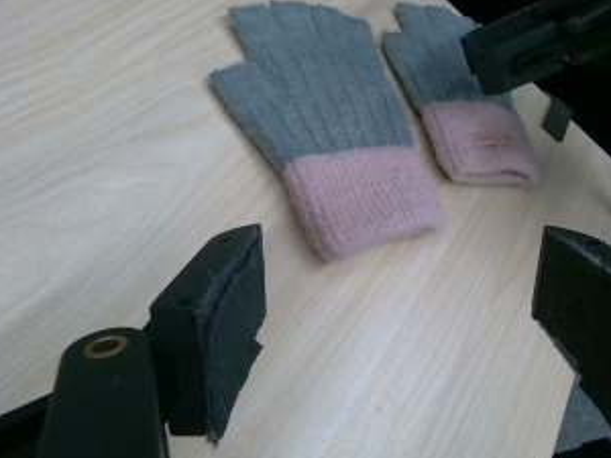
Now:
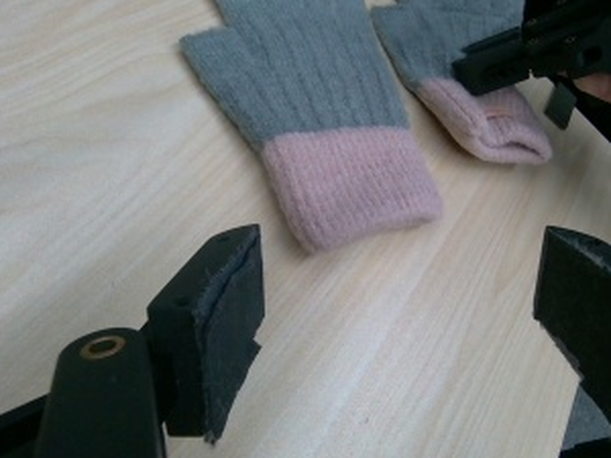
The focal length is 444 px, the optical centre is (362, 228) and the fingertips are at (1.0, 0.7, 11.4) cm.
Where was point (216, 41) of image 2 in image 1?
[241, 74]
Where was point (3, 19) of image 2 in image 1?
[63, 64]
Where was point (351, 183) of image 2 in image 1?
[362, 197]
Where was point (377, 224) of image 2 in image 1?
[386, 234]
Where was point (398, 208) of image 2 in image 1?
[404, 220]
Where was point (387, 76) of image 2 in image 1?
[394, 99]
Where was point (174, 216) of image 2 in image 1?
[208, 230]
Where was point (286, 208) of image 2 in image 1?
[305, 222]
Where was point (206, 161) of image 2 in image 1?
[234, 182]
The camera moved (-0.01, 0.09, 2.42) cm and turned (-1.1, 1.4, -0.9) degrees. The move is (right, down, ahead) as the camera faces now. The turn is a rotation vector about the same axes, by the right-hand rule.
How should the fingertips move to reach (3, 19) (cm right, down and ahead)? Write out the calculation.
Same point in image 1: (63, 64)
Lens distortion: small
Corrected for the turn = (63, 64) rotated by (1.1, -1.4, 0.9) degrees = (47, 46)
Disparity in x = 47 - 3 = 44 px
Pixels from centre = 47 - 362 = -315 px
Depth = (focal length · move right - pixels from centre · move ahead) / disparity = (444 · (-0.01) - (-315) · 2.42) / 44 = (-4.44 - (-762.3)) / 44 = 757.86 / 44 = 17.2 cm
Right of the camera ≈ -14.1 cm
Down from the camera ≈ -8.2 cm
Offset = (right, down, depth) - fingertips = (-14.1, -8.2, 17.2) - (1.0, 0.7, 11.4) = (-15.1, -8.9, 5.8) cm
If I closed now, would that point be between the fingertips? no
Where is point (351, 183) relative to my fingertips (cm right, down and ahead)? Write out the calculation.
Same point in image 1: (362, 197)
Lens distortion: small
Corrected for the turn = (362, 197) rotated by (1.1, -1.4, 0.9) degrees = (352, 188)
Disparity in y = 188 - 183 = 5 px, too small to triangulate
Estimated depth ≈ 19.3 cm
Right of the camera = (x - centre x) · depth / focal length = (351 - 362) · 19.3 / 444 = -0.5 cm
Down from the camera = (y - centre y) · depth / focal length = (183 - 228) · 19.3 / 444 = -2.0 cm
Offset = (right, down, depth) - fingertips = (-0.5, -2.0, 19.3) - (1.0, 0.7, 11.4) = (-1.5, -2.7, 7.9) cm
If I closed now, would that point be between the fingertips? no
